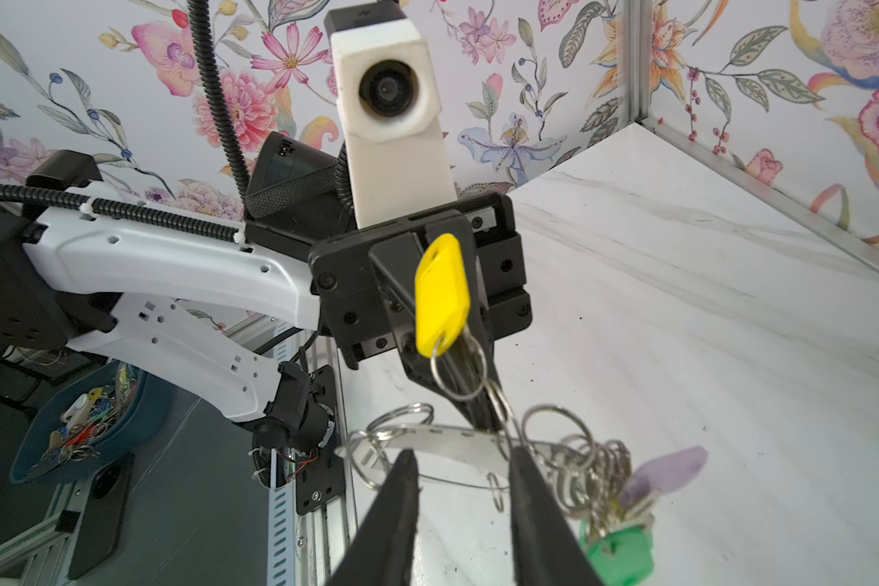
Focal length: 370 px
fingertip advance needed to reach the yellow tag @ x=441, y=294 (inches):
1.3
the pale lilac tag @ x=668, y=469 left-right relation to gripper:
right
wrist image vertical delta from the gripper axis to the yellow tag @ x=441, y=294 (inches; positive means up):
1.1
the pale lilac tag @ x=668, y=469 forward distance from tips along the tool axis (inches):
7.6
